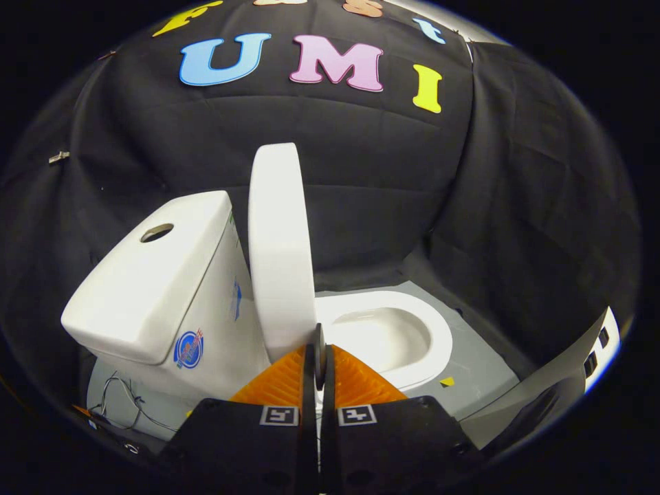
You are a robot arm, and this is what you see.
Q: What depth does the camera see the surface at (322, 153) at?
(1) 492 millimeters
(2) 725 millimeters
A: 2
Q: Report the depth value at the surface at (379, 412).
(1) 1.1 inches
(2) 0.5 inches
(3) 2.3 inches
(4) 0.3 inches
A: 3
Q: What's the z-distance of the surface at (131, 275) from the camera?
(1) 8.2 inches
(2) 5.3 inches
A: 2
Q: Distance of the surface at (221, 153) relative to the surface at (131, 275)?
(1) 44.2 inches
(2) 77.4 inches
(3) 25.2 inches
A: 3
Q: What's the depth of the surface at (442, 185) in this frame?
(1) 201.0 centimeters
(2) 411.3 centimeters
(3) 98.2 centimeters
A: 3
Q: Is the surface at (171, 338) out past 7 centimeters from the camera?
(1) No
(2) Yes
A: 2
